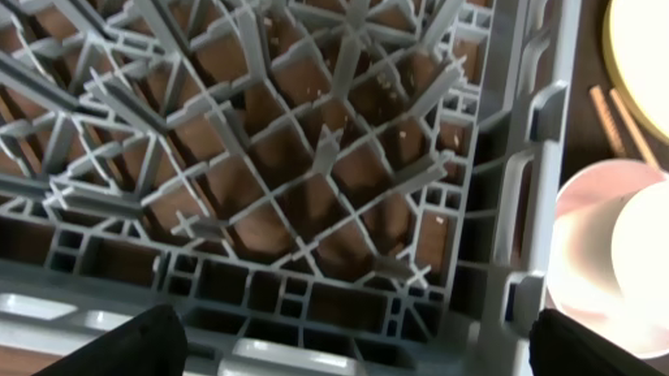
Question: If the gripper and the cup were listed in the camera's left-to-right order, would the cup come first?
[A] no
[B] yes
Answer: [A]

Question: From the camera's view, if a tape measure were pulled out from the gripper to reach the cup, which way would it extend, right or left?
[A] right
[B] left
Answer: [A]

